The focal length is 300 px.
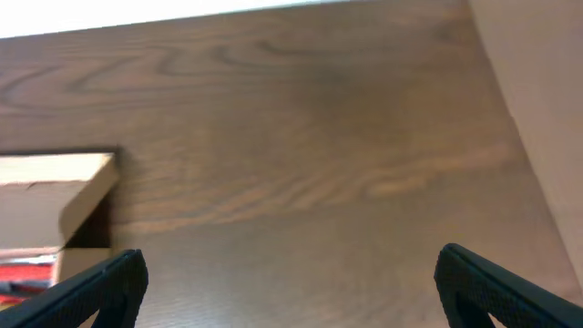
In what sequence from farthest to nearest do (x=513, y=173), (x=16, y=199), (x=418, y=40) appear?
(x=418, y=40) > (x=513, y=173) > (x=16, y=199)

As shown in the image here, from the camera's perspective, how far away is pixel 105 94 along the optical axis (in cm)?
45.9

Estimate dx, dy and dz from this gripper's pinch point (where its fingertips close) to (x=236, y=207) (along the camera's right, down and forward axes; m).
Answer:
(-0.075, 0.029, 0.330)

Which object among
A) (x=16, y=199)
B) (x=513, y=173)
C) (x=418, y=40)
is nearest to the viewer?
(x=16, y=199)

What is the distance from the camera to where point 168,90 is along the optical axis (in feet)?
1.528

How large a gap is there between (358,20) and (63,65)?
49.4 centimetres

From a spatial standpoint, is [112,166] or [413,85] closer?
[112,166]

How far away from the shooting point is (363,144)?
0.458 m

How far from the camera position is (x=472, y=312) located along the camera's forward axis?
81 millimetres

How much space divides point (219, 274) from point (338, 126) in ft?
0.914

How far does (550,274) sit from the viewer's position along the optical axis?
42.1 centimetres

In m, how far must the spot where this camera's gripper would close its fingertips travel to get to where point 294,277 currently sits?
0.333

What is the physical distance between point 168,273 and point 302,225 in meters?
0.194

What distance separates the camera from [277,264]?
40.8cm

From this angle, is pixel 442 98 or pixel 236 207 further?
pixel 442 98

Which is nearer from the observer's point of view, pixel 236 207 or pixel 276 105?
pixel 236 207

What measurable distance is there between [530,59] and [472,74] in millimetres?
78

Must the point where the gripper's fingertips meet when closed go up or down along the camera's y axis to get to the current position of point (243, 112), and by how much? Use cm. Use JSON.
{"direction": "up", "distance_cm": 11.3}

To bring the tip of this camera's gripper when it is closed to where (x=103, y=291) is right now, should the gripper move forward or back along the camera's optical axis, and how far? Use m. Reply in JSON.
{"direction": "back", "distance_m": 0.020}

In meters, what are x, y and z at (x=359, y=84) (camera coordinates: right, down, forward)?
(0.116, -0.129, 0.485)

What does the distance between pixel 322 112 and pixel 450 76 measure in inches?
9.08

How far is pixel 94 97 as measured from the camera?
1.497 feet

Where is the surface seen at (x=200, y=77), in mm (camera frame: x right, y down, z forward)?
(-141, -136, 474)

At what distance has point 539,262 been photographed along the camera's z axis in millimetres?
424

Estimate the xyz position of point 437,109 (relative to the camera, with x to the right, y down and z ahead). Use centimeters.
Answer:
(24.3, -8.6, 48.0)

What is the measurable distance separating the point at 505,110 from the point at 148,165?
1.887ft

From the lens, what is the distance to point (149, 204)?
0.420 m
